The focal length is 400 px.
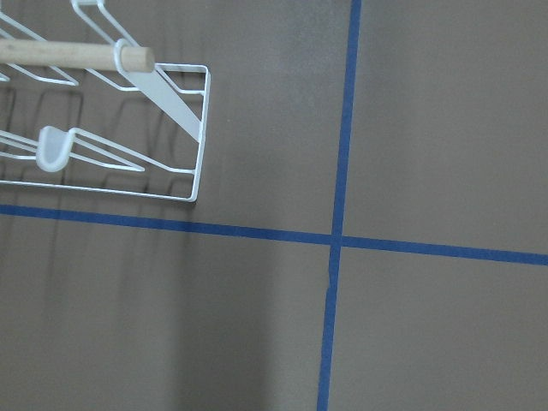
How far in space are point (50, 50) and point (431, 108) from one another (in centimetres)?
31.6

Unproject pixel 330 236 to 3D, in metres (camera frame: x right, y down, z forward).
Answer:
(0.053, 0.031, 0.372)

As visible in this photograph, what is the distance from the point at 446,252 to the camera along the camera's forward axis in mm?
364

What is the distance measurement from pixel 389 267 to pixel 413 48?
0.699 feet

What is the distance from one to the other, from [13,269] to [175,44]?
0.275m

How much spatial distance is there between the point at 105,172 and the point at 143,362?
0.612 ft

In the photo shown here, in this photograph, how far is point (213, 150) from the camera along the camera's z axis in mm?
387

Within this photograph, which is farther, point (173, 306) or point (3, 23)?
point (3, 23)

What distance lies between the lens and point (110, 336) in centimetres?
37.6

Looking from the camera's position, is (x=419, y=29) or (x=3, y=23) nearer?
(x=419, y=29)

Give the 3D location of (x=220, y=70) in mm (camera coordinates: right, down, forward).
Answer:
(-54, -133, 394)

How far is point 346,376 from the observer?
0.359m

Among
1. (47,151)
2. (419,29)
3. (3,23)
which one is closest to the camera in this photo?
(47,151)

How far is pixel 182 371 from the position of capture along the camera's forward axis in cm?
36.9

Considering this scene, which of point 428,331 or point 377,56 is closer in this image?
point 428,331

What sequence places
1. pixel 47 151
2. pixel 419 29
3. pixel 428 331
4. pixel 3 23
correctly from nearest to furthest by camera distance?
pixel 47 151, pixel 428 331, pixel 419 29, pixel 3 23

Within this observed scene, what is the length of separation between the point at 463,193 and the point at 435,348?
145mm

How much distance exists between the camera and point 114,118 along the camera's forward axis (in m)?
0.397

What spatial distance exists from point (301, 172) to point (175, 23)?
0.200 meters

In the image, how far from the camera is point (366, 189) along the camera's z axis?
0.374 metres

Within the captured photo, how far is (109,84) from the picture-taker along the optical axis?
401 mm

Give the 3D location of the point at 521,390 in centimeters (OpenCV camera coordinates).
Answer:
(21.8, 16.5, 34.9)

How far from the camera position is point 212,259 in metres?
0.377
